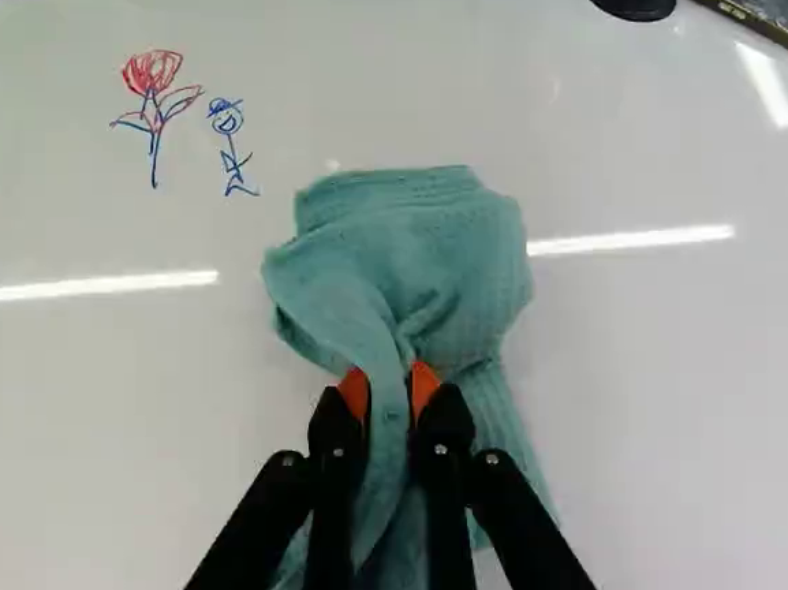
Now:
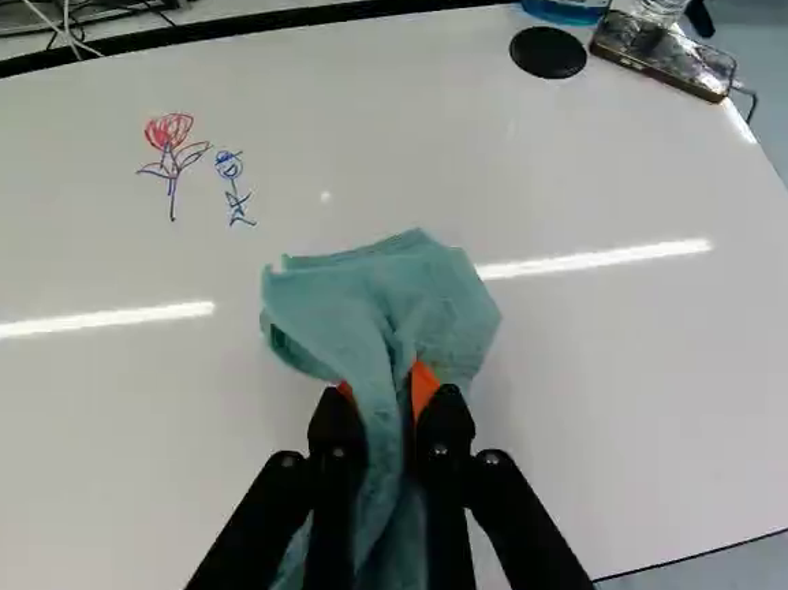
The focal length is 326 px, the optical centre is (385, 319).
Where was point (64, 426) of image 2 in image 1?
[24, 442]
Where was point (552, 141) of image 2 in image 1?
[635, 99]
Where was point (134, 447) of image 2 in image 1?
[106, 473]
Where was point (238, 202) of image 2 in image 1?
[236, 166]
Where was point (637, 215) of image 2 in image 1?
[739, 201]
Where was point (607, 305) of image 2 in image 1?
[701, 316]
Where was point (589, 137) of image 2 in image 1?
[681, 97]
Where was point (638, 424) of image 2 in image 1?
[733, 470]
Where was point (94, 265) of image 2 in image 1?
[59, 241]
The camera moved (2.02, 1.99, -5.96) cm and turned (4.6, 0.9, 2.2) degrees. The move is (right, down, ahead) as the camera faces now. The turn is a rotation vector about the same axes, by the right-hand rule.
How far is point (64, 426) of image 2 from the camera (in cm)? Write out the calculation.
Same point in image 1: (24, 442)
Lens distortion: too large to triangulate
Estimated depth ~ 25.3 cm
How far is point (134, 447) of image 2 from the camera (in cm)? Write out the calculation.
Same point in image 1: (106, 473)
Lens distortion: small
Without the rotation = (106, 473) rotated by (-4.6, -0.9, -2.2) degrees = (91, 520)
Disparity in y = 520 - 447 = 73 px
Pixels from centre = 520 - 319 = 201 px
Depth = (focal length * move down - pixels from centre * move ahead) / disparity = (326 * 1.99 - 201 * (-5.96)) / 73 = (648.74 - (-1197.96)) / 73 = 1846.7 / 73 = 25.3 cm
